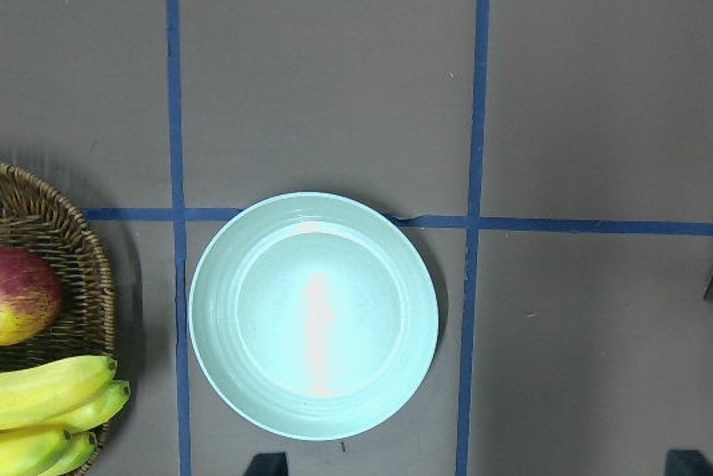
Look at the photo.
Question: Could you tell me the width of the plate near column 315, row 304?
Answer: 7.9 in

